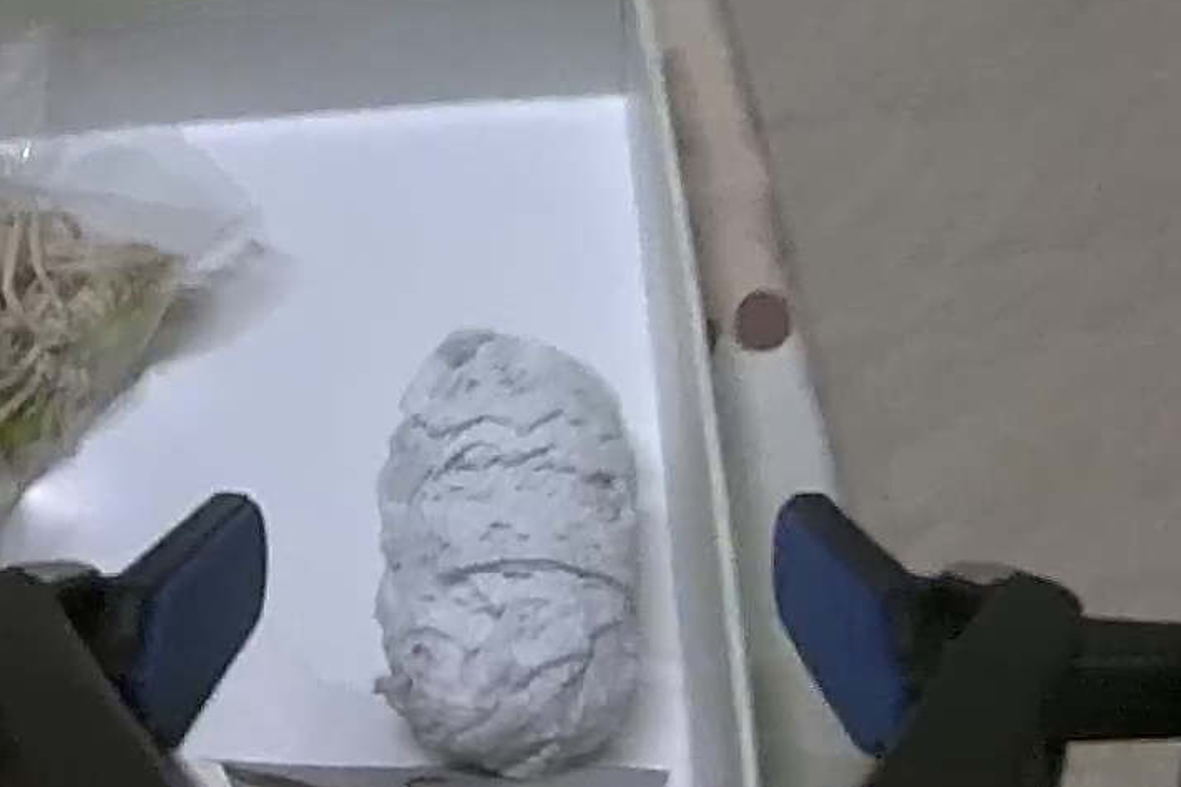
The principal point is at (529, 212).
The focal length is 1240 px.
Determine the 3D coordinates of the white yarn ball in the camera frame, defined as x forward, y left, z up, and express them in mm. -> (200, 2, -54)
